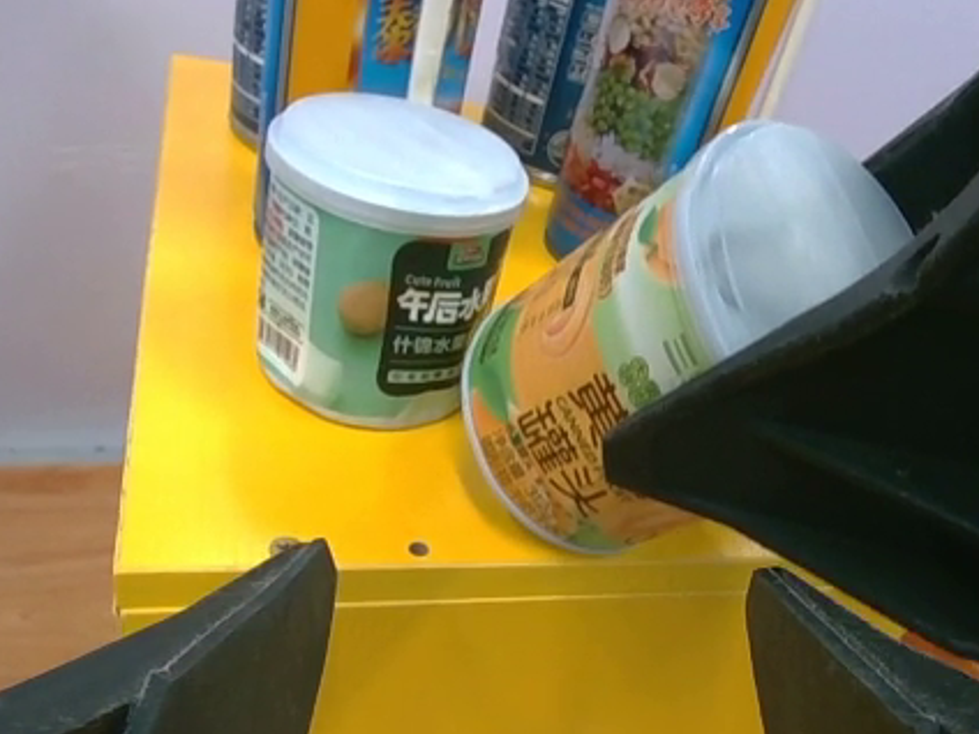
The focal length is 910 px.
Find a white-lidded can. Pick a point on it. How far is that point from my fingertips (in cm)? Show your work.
Where the fingertips would meet: pixel (538, 577), depth ≈ 14.9 cm
White-lidded can: pixel (398, 197), depth ≈ 21.2 cm
Forward = object depth - fingertip depth = 21.2 - 14.9 = 6.3 cm
Right of the fingertips ≈ -3.3 cm
Down from the fingertips ≈ -8.2 cm
Total distance = √(forward² + right² + down²) = √(6.3² + (-3.3)² + (-8.2)²) = 10.9 cm
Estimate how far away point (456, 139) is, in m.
0.24
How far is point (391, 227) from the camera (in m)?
0.21
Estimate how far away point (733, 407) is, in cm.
15.2
